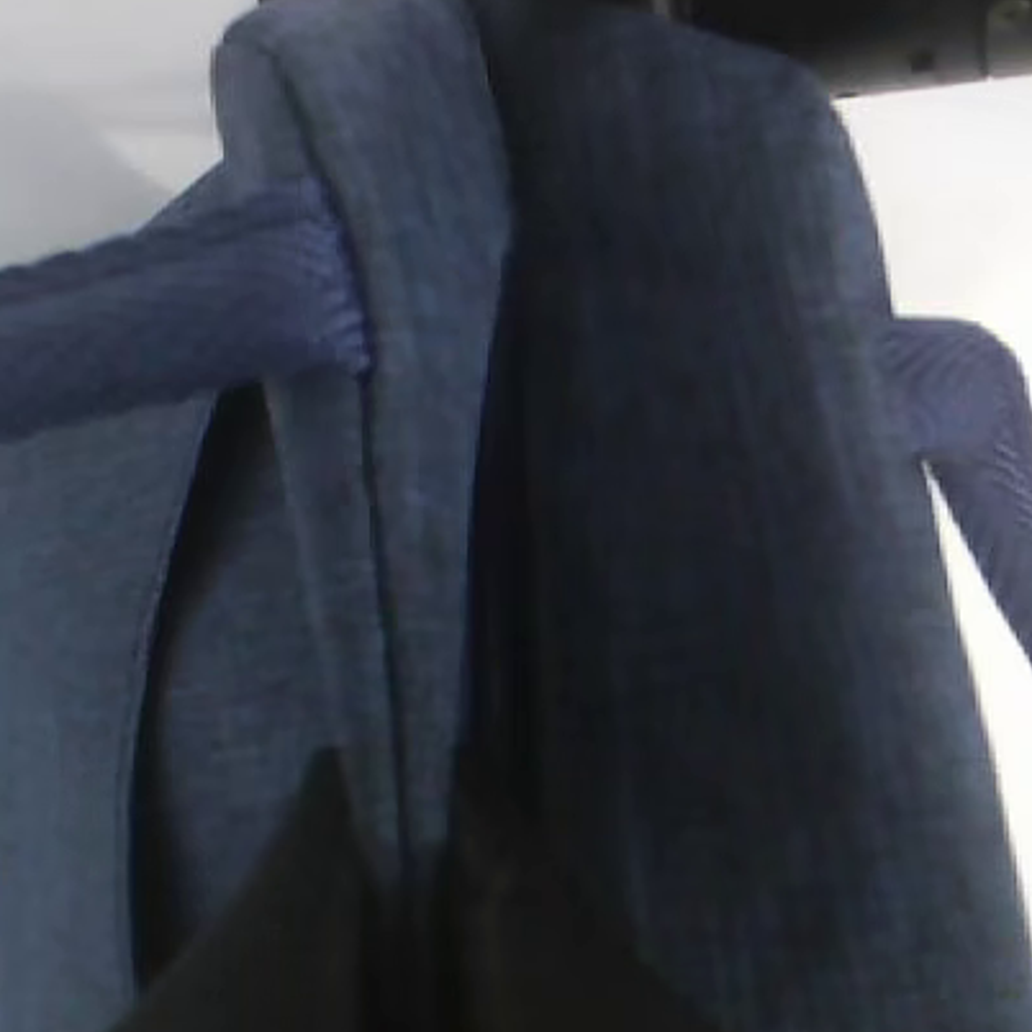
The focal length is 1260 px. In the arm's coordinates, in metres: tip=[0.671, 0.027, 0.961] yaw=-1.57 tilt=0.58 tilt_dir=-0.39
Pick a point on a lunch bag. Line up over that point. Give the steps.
Lunch bag: pixel (581, 571)
Spot straight below the gripper: (202, 766)
Gap right in the image ≈ 0.014 m
Gap up in the image ≈ 0.025 m
Image right, in the arm's axes = (cos(yaw), sin(yaw)) = (cos(-1.57), sin(-1.57)) = (0.001, -1.000)
Image up, in the arm's axes = (-sin(yaw), cos(yaw)) = (1.000, 0.001)
Move = gap right * image right + gap up * image up = 0.014 * (0.001, -1.000) + 0.025 * (1.000, 0.001) = (0.025, -0.014) m
Target = tip + move = (0.671, 0.027) + (0.025, -0.014) = (0.696, 0.013) m
Distance to move = sqrt(0.025^2 + (-0.014)^2) = 0.029 m
Lined up to begin with (within 0.02 m)? 0.029 >= 0.02, so no
